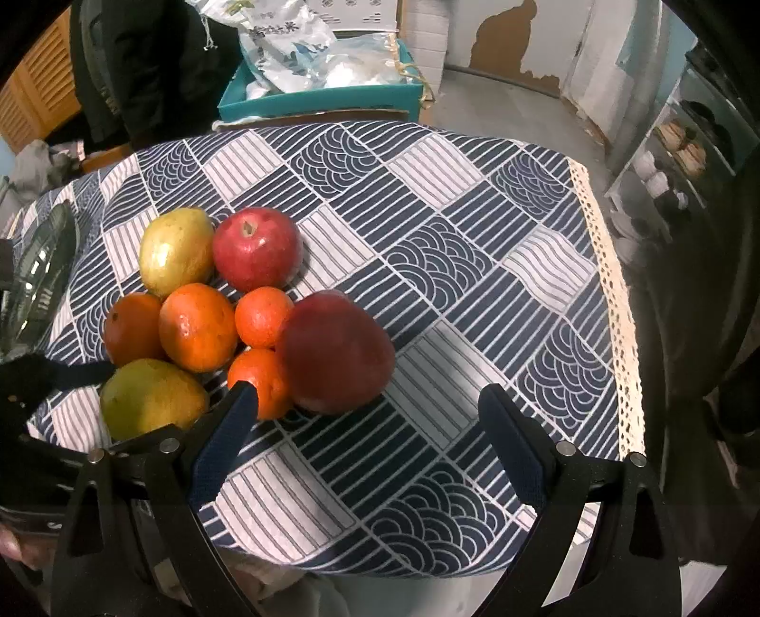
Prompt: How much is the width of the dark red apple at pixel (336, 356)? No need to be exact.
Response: 59 mm

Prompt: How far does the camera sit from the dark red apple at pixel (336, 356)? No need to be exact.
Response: 146 mm

